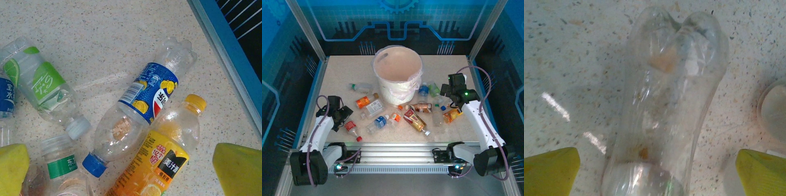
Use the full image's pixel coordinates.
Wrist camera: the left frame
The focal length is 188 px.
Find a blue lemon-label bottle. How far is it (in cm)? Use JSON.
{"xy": [150, 96], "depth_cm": 25.0}
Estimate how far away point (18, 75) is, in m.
0.245
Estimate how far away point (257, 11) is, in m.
0.313
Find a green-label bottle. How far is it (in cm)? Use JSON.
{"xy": [42, 84], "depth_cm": 24.2}
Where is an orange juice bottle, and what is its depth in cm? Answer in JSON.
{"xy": [164, 157], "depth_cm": 22.8}
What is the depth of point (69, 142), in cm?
24.9
